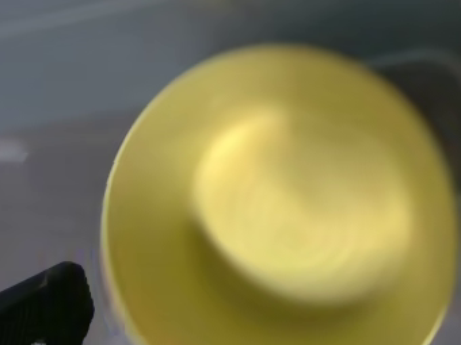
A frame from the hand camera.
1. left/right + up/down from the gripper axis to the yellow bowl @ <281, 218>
0.2 inches to the left / 1.6 inches down
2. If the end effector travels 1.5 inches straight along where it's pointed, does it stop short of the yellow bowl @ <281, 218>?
yes
